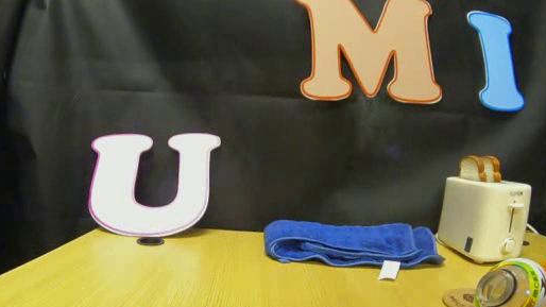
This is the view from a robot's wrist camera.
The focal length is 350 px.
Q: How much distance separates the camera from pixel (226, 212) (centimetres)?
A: 75.3 cm.
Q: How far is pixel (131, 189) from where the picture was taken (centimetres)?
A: 67.1 cm.
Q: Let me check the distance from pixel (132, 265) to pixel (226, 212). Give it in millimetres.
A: 324 mm.
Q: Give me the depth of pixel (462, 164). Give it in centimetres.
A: 64.1 cm.
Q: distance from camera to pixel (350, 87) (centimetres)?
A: 73.6 cm.
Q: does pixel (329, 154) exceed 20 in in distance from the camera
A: Yes.
